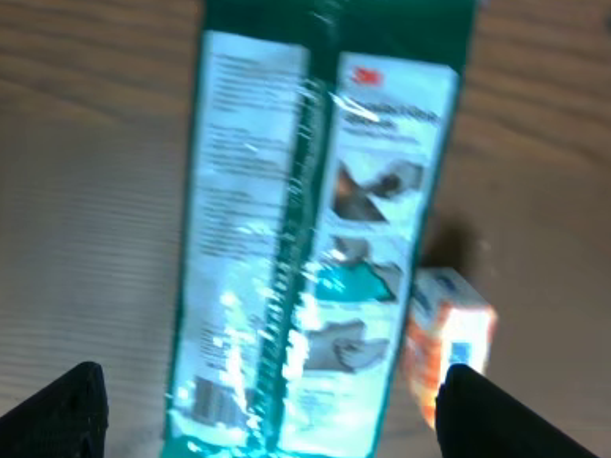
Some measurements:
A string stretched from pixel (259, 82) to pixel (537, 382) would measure 26.1 cm.
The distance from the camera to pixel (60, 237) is 28.4 cm.
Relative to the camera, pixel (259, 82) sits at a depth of 26.1 cm.
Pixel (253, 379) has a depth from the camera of 30.7 cm.
